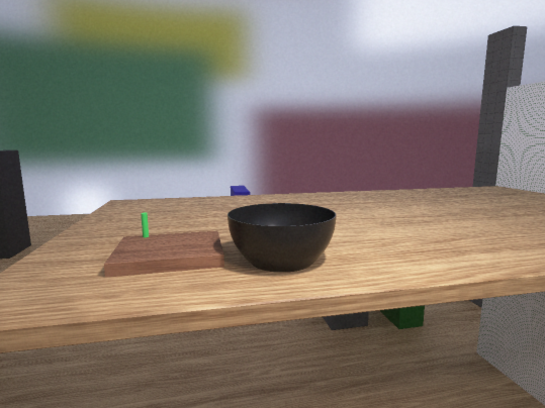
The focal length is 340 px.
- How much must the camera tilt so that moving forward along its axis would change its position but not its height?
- ~11 degrees.
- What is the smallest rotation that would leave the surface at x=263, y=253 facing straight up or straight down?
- ~64 degrees.
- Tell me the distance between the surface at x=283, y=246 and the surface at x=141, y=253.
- ~23.7 centimetres.
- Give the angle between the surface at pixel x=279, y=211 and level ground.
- ~83 degrees.
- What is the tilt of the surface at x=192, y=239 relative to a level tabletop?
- ~0 degrees.
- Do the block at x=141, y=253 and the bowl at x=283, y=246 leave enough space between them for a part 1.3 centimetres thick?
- Yes.
